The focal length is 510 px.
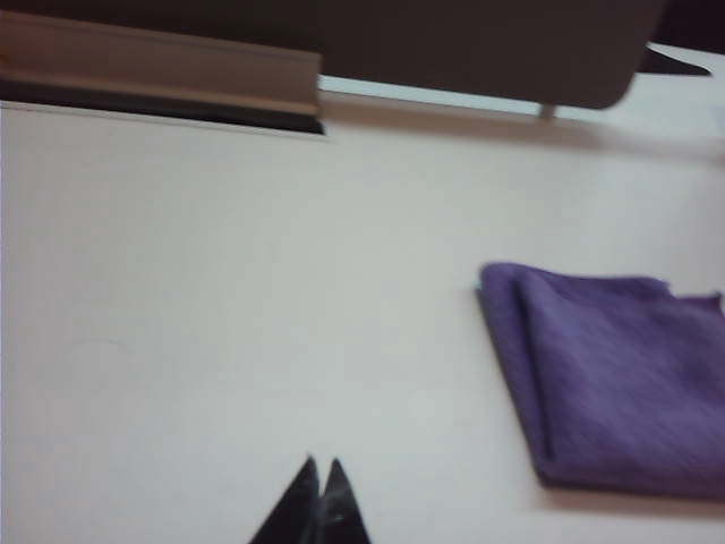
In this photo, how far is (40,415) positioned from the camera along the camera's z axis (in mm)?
229

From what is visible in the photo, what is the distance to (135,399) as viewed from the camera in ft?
0.801

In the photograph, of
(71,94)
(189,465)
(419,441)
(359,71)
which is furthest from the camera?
(359,71)

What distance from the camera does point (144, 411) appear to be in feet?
0.785

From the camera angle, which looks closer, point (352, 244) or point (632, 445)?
point (632, 445)

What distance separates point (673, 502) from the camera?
248 mm

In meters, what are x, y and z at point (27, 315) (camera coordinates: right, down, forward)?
(-0.183, 0.022, 0.274)

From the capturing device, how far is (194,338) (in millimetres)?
281

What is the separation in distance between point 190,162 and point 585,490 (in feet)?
1.238

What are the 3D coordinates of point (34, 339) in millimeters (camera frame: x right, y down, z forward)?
(-171, 33, 262)

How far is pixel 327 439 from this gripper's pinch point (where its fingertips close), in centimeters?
15.5

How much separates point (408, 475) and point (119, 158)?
0.348 metres

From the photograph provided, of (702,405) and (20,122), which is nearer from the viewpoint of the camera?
(702,405)

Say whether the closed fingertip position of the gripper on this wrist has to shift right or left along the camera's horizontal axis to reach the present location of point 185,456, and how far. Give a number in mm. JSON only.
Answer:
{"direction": "left", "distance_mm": 72}

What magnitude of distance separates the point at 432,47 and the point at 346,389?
48.8 centimetres

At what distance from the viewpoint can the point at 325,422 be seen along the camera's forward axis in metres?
0.252

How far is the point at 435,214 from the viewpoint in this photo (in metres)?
0.439

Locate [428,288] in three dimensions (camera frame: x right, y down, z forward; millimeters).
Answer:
(39, 10, 353)

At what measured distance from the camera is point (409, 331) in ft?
1.035

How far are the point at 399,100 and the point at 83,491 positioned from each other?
0.580 metres

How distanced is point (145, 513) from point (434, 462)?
0.411 feet

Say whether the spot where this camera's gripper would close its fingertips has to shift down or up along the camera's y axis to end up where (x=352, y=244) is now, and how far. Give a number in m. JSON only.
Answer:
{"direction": "up", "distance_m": 0.060}

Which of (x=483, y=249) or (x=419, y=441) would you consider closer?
(x=419, y=441)

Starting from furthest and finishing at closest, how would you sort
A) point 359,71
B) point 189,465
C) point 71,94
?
point 359,71, point 71,94, point 189,465

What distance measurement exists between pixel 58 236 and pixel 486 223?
31.9 cm

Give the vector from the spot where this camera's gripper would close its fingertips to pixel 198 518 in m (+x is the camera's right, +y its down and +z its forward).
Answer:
(-0.059, 0.059, 0.110)

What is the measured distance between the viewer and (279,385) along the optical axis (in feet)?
0.869
